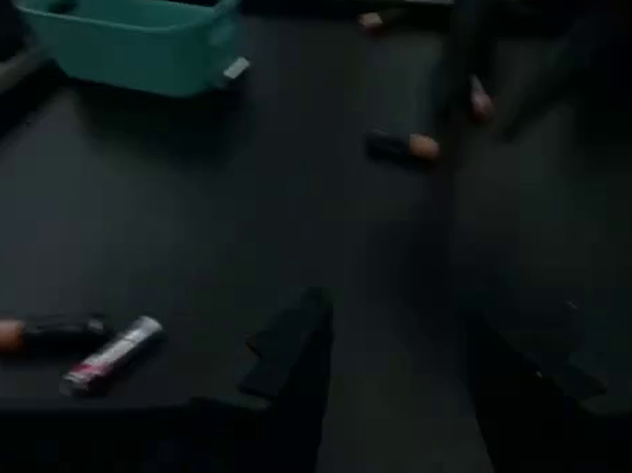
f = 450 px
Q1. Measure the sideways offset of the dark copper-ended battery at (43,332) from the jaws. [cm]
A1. Left 14.3 cm.

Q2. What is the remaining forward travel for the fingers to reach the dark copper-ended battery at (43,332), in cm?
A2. About 6.9 cm.

